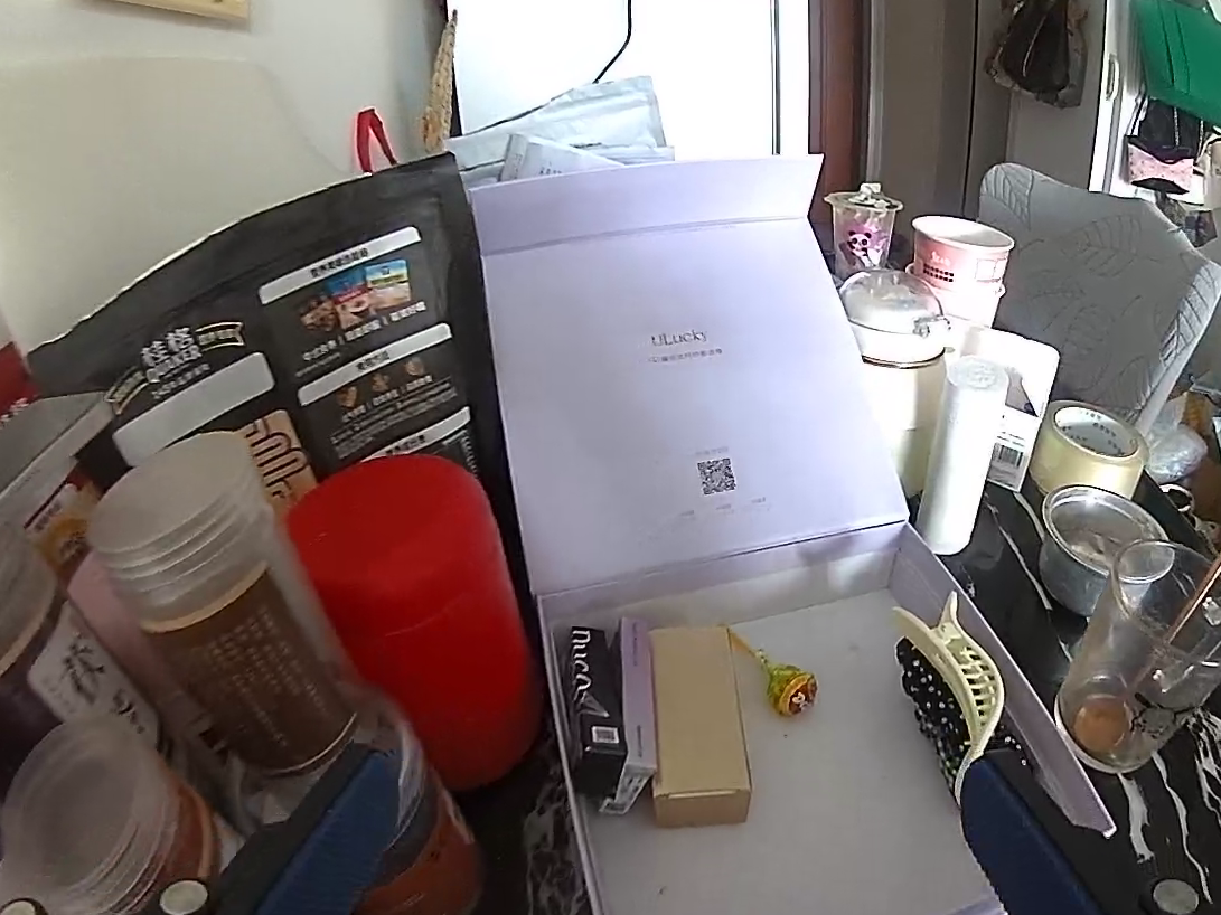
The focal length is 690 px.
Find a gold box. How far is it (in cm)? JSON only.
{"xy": [704, 771], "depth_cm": 29.8}
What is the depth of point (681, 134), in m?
0.84
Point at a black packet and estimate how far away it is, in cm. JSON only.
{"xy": [592, 654], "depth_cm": 35.2}
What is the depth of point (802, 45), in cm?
78.1
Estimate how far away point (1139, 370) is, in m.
0.56
